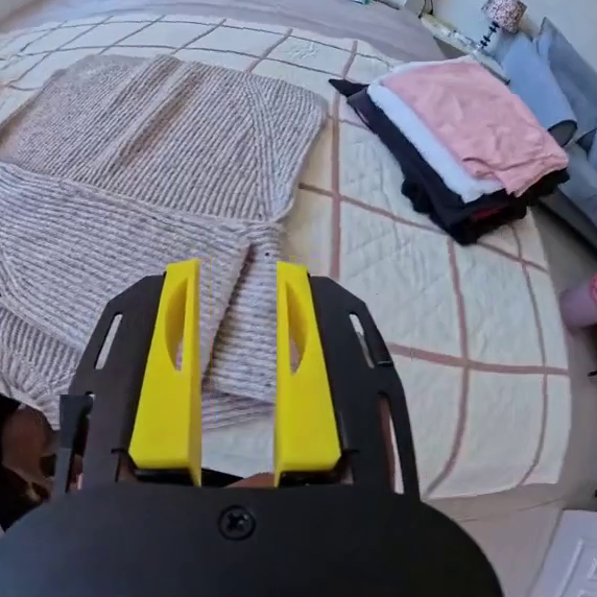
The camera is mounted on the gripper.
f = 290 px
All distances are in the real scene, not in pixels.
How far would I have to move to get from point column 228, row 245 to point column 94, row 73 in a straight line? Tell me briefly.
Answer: Around 0.490 m.
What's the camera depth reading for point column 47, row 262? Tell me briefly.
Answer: About 0.232 m.
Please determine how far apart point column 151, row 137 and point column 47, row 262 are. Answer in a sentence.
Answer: The distance is about 0.216 m.
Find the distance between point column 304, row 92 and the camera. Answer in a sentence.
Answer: Point column 304, row 92 sits about 0.444 m away.
